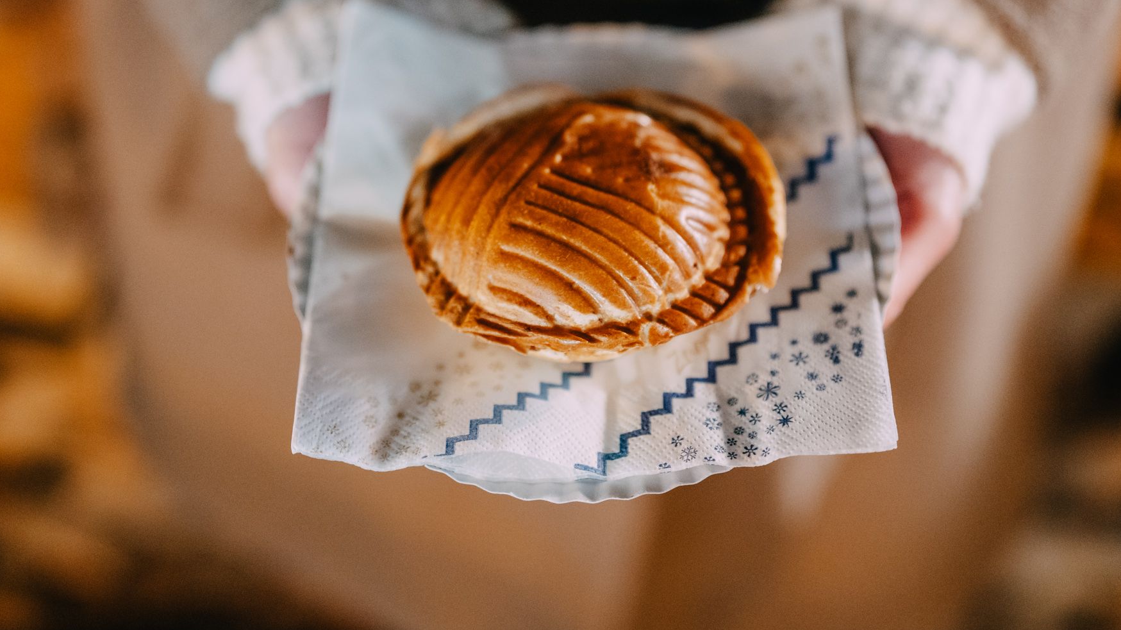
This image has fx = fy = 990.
Is the pastry seen at column 591, row 220 less than 18 inches out from the lens?
Answer: Yes.
At what distance from the camera does pixel column 750, row 57 appear in inches? A rough figure will do. Say it as you would aloud.
Answer: Twelve inches.
How far is the pastry seen at column 591, row 220 to pixel column 604, row 440 in inches? A rough figure will do. Say it as you would aloud.
Answer: Two inches.
